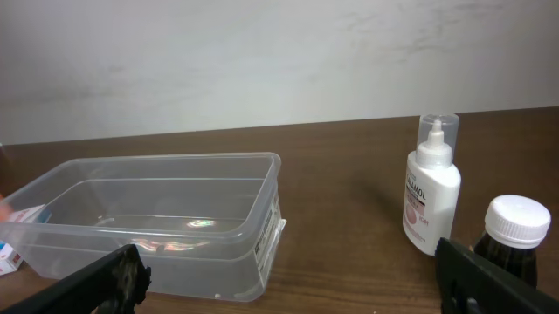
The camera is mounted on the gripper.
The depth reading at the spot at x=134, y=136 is 71.5 cm.
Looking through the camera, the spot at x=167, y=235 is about 23.2 cm away.
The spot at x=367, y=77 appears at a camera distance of 56.8 cm.
